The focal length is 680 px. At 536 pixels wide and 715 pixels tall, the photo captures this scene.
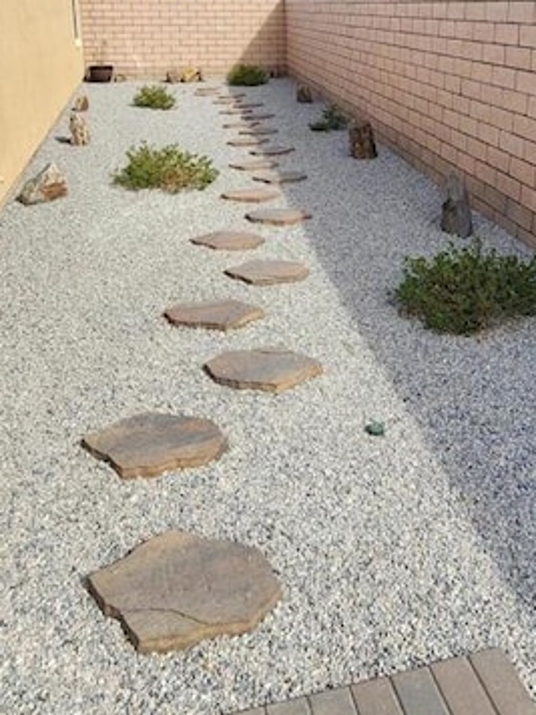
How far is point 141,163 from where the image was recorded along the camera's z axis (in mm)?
6667

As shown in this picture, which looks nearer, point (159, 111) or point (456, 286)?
point (456, 286)

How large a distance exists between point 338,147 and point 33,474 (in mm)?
6514

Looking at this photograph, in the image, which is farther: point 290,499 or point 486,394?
point 486,394

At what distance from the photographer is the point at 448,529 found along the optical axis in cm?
251

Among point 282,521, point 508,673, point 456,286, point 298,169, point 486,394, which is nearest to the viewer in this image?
point 508,673

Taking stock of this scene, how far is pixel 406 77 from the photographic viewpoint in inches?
279

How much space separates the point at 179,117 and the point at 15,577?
30.4ft

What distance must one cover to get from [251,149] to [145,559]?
675 cm

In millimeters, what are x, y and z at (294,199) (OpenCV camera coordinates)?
(254, -1519, 6249)

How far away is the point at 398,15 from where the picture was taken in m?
7.08

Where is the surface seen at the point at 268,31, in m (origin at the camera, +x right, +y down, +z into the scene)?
(-0.01, -7.74, 14.85)

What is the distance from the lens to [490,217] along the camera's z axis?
211 inches

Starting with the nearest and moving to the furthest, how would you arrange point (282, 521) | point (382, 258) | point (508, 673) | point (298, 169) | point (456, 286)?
point (508, 673) < point (282, 521) < point (456, 286) < point (382, 258) < point (298, 169)

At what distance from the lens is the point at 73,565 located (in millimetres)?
2432

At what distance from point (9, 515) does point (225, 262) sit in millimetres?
2596

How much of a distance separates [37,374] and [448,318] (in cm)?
215

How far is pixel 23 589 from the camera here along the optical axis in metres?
2.36

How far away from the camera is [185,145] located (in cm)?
860

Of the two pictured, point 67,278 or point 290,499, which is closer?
point 290,499

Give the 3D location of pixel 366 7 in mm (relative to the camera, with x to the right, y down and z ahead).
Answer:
(1321, -4702, 8279)

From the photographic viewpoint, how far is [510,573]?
2327 mm

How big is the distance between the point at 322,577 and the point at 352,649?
0.27 metres
